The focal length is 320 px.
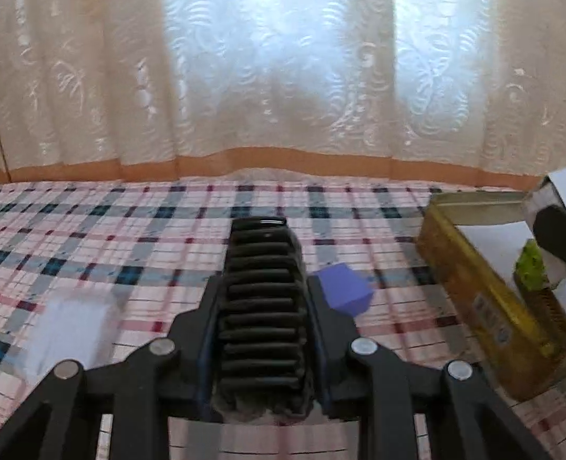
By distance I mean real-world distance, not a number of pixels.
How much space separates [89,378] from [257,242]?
0.238 feet

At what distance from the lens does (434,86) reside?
34.4cm

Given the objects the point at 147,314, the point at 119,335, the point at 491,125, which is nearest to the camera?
the point at 119,335

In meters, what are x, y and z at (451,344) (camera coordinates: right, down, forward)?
(0.121, 0.083, 0.198)

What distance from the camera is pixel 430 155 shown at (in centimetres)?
40.6

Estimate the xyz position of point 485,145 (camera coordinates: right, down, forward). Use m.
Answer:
(0.303, -0.118, 0.397)

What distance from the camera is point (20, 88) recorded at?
30.5 centimetres

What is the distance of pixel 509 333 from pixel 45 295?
348mm

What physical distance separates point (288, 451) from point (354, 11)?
0.390 meters

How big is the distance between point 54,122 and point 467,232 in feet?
1.749

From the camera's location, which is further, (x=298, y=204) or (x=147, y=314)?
(x=298, y=204)

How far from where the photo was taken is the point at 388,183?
1.353 feet

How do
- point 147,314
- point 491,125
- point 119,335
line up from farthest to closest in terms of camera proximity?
point 491,125 → point 147,314 → point 119,335

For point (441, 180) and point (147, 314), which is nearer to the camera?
point (147, 314)

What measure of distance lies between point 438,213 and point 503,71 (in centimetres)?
27.8

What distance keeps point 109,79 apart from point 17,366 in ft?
1.081

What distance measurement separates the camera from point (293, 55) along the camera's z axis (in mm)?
343

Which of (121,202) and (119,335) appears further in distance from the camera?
(121,202)

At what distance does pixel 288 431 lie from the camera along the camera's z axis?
149 millimetres

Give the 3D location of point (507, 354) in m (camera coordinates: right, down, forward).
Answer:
(0.148, 0.084, 0.162)

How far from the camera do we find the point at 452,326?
0.212 m

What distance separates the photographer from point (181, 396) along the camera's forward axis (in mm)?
66

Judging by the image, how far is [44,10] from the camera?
0.252m
